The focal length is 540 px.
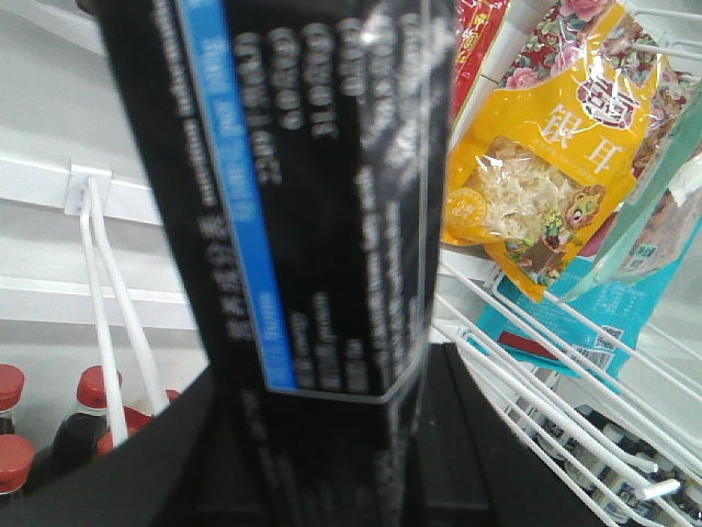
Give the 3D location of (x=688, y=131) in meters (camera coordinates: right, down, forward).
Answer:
(0.139, -0.044, 0.216)

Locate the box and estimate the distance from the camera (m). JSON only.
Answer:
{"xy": [308, 186], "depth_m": 0.053}

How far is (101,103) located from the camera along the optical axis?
1.268ft

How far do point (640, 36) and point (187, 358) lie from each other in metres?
0.550

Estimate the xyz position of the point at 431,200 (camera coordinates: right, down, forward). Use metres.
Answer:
(0.010, -0.005, 0.060)

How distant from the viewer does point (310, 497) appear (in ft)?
0.238

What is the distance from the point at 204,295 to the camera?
6.0 cm

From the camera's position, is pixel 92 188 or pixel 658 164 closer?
pixel 658 164

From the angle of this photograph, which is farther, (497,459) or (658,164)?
(658,164)

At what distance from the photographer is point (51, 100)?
0.370 meters

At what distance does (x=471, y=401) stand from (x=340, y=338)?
4.1cm

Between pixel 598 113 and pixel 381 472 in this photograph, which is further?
pixel 598 113

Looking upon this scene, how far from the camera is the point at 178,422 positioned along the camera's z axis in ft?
0.254

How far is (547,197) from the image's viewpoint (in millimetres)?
562

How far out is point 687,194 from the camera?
23.3 centimetres

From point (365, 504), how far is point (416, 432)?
1.3 cm

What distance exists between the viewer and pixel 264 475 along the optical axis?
7.3cm
